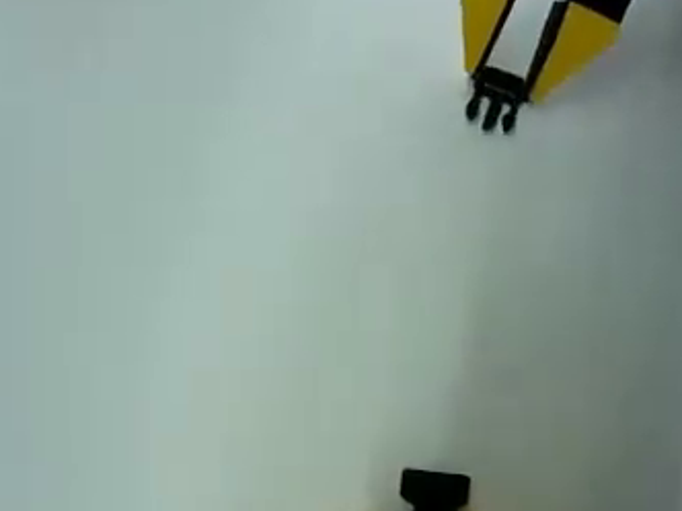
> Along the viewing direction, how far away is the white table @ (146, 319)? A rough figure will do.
6 inches
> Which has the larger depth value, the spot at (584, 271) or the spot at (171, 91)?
the spot at (171, 91)
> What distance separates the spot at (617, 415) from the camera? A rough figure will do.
5 inches
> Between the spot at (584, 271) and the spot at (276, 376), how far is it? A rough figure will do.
4 inches
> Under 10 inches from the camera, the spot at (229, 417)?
yes
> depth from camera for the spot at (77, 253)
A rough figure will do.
6 inches
